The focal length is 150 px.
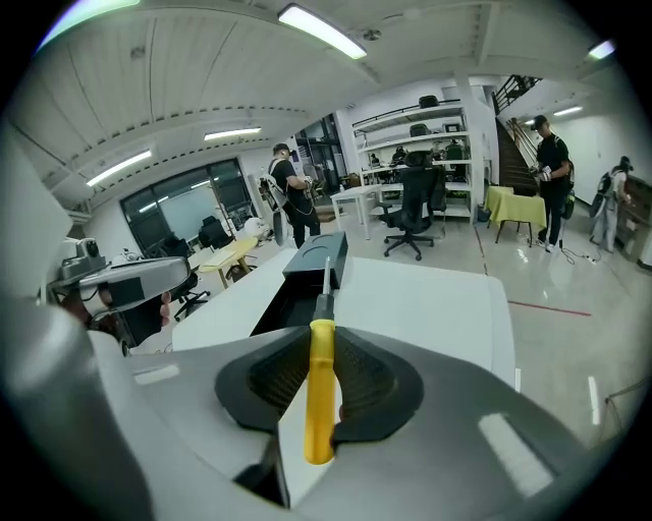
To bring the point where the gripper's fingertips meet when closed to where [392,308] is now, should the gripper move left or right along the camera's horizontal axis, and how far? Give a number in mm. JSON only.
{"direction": "right", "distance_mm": 149}

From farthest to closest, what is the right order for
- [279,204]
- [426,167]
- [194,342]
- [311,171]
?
[311,171] → [279,204] → [426,167] → [194,342]

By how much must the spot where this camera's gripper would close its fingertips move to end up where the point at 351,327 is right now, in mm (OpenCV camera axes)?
(60, 91, 182)

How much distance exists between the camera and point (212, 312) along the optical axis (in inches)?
17.18

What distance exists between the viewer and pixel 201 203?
11.829 feet

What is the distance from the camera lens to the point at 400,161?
226.1 cm

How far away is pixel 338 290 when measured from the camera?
15.52 inches

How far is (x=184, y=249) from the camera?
1764mm

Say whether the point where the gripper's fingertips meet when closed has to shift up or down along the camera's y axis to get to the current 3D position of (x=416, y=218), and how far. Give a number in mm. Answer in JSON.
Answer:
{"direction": "up", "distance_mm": 438}

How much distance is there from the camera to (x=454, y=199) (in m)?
2.360

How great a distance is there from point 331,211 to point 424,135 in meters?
2.679

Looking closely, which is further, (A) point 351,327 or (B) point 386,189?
(B) point 386,189

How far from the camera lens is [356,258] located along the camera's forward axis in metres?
0.505

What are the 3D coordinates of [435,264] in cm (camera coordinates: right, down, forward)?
(121.6, 10.0, 148.8)

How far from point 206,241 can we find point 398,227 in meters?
4.521

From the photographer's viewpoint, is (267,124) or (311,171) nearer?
(267,124)

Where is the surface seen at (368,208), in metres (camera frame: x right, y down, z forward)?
(0.929, -1.018, 3.186)

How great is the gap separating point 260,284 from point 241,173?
516.3cm

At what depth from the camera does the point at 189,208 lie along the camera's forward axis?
340.6cm

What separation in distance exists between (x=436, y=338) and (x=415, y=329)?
0.042m

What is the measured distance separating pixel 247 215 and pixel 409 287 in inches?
205.98

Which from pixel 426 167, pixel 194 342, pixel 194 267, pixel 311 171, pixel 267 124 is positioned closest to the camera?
pixel 194 342

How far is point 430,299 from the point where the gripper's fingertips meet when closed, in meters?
0.297

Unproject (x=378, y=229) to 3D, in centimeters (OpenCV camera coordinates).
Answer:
(94.5, -45.7, 263.6)

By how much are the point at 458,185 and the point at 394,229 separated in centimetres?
137.1

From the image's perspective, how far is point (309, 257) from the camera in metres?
0.445

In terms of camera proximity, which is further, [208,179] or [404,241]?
[208,179]
